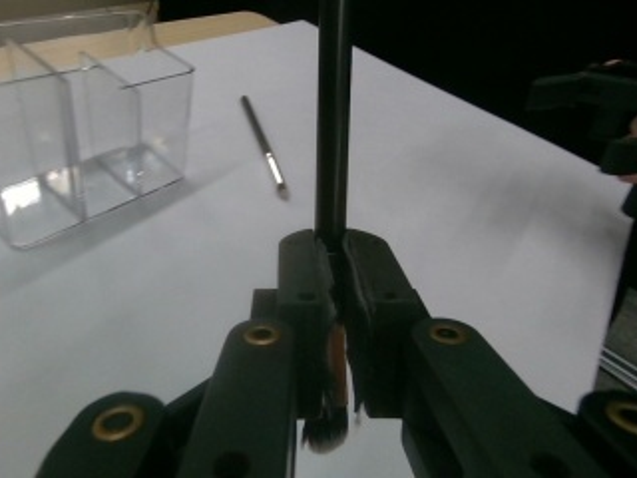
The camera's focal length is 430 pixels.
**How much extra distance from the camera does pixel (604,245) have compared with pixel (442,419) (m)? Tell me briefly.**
Approximately 0.351 m.

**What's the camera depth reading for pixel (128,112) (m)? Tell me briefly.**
About 0.241 m from the camera.

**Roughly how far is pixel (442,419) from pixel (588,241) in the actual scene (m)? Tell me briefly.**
Estimated: 0.417 m.

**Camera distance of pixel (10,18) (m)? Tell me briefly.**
The camera is 1.291 m from pixel (10,18).

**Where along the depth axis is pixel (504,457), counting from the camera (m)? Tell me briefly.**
That's 0.048 m.

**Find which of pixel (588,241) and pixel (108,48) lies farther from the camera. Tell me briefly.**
I'd go with pixel (588,241).

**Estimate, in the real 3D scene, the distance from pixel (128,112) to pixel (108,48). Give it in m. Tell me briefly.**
That's roughly 0.061 m.

